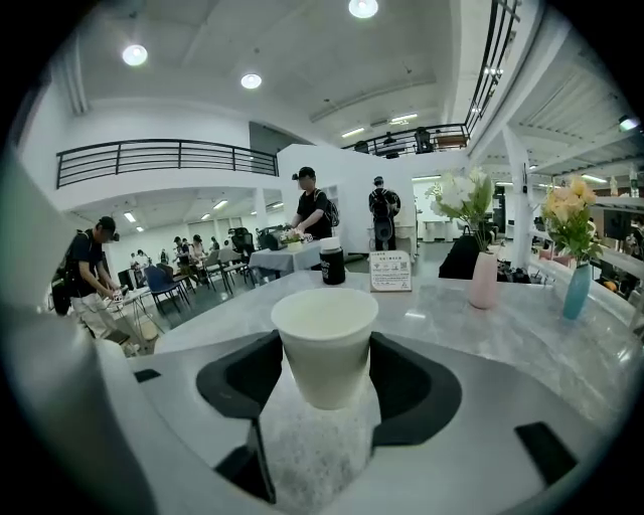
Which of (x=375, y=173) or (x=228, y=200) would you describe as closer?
(x=375, y=173)

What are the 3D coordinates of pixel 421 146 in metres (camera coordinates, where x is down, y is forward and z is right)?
(-3.489, 3.552, 2.941)

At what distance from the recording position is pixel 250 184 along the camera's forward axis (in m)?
3.784

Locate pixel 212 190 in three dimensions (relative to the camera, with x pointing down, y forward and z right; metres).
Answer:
(-1.809, 3.227, -2.923)

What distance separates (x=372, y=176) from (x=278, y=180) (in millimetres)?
2964

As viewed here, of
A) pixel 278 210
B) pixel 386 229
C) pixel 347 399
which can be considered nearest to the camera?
pixel 347 399

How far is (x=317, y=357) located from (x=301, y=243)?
4.136 ft

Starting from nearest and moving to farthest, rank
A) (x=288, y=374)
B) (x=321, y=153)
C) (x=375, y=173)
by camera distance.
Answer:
1. (x=288, y=374)
2. (x=375, y=173)
3. (x=321, y=153)

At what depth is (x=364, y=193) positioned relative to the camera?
3.317 m

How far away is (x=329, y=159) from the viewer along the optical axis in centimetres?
349.3

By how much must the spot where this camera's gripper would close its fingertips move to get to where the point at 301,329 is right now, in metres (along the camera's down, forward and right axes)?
(-0.017, -0.032, -0.005)

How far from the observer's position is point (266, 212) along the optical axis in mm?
4310

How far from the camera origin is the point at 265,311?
1.280ft

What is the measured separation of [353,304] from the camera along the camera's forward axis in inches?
3.55

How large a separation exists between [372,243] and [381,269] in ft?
9.739

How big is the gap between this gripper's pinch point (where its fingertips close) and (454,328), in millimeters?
290

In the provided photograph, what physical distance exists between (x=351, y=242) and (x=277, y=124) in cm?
484.1

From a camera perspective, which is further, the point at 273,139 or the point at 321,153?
the point at 273,139

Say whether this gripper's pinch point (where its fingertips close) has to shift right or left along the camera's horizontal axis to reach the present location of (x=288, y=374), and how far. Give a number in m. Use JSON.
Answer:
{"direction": "left", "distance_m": 0.049}

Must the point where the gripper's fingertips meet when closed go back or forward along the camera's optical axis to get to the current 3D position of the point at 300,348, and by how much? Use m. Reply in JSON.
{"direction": "back", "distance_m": 0.034}

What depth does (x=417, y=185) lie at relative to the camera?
4.214m

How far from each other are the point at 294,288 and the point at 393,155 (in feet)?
17.324

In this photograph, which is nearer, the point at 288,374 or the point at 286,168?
the point at 288,374

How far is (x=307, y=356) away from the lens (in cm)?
7.3

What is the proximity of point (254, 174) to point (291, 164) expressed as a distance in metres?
1.135

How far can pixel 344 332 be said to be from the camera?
7.0cm

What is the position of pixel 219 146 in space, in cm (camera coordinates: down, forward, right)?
(-303.2, 300.2, -280.3)
